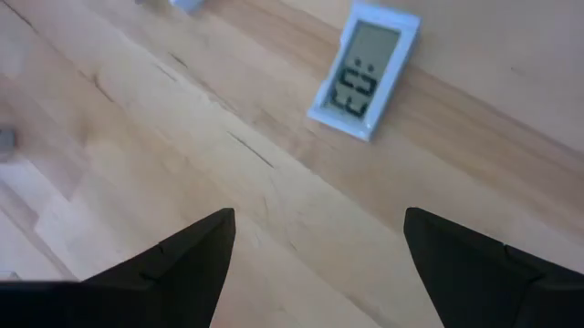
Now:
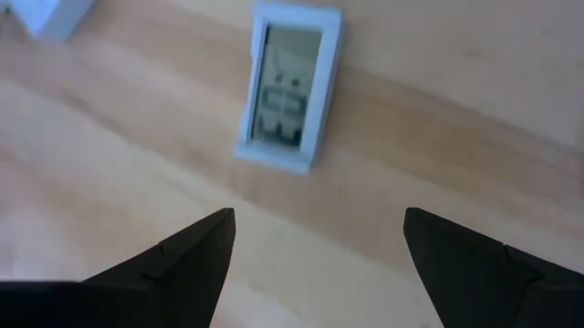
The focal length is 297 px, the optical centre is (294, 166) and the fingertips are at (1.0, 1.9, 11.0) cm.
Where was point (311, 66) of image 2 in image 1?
[386, 57]
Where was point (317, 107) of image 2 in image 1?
[383, 91]
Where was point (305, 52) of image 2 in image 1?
[383, 46]
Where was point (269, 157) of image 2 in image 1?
[336, 121]
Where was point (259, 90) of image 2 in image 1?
[340, 69]
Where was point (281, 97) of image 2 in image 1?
[356, 78]
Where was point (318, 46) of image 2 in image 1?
[395, 43]
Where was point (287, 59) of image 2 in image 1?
[368, 50]
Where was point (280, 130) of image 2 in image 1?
[349, 103]
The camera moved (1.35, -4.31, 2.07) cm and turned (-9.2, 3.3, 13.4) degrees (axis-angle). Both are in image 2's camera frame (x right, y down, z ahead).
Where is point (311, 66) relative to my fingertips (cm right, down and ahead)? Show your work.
In image 1: (386, 57)
Lens distortion: small
Corrected for the turn = (386, 57) rotated by (9.2, -3.3, -13.4) degrees = (339, -17)
Shift in y = -17 - 66 = -83 px
Pixels from centre = -17 - 166 = -183 px
Depth = (focal length * move down - pixels from centre * move ahead) / shift = (297 * (-4.31) - (-183) * 2.07) / (-83) = (-1280.07 - (-378.81)) / (-83) = -901.26 / (-83) = 10.9 cm
Right of the camera = (x - centre x) * depth / focal length = (311 - 294) * 10.9 / 297 = 0.6 cm
Down from the camera = (y - centre y) * depth / focal length = (66 - 166) * 10.9 / 297 = -3.7 cm
Offset = (right, down, depth) - fingertips = (0.6, -3.7, 10.9) - (1.0, 1.9, 11.0) = (-0.4, -5.6, -0.1) cm
Would closing now pinch that exact spot? no
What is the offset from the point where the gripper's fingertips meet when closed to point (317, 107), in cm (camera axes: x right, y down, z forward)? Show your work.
In image 1: (383, 91)
Lens distortion: small
Corrected for the turn = (383, 91) rotated by (9.2, -3.3, -13.4) degrees = (343, 22)
Shift in y = 22 - 107 = -85 px
Pixels from centre = 22 - 166 = -144 px
Depth = (focal length * move down - pixels from centre * move ahead) / shift = (297 * (-4.31) - (-144) * 2.07) / (-85) = (-1280.07 - (-298.08)) / (-85) = -981.99 / (-85) = 11.6 cm
Right of the camera = (x - centre x) * depth / focal length = (317 - 294) * 11.6 / 297 = 0.9 cm
Down from the camera = (y - centre y) * depth / focal length = (107 - 166) * 11.6 / 297 = -2.3 cm
Offset = (right, down, depth) - fingertips = (0.9, -2.3, 11.6) - (1.0, 1.9, 11.0) = (-0.1, -4.2, 0.6) cm
Would closing now pinch that exact spot? no
